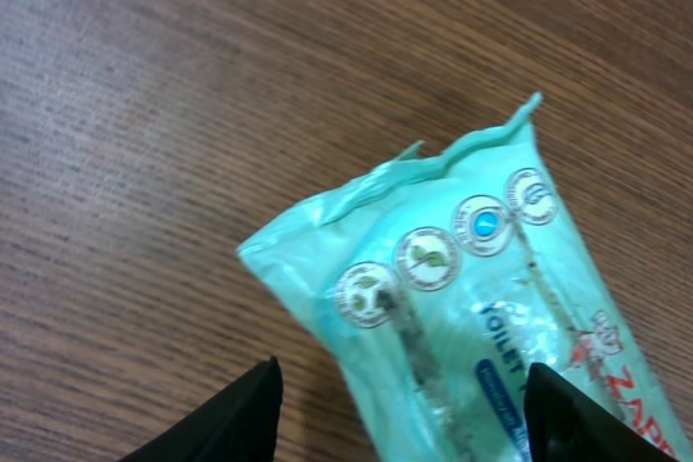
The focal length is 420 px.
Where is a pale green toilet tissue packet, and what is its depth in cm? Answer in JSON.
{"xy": [427, 265], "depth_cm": 9.2}
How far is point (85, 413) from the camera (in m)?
0.103
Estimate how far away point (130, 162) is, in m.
0.111
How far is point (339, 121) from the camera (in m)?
0.123
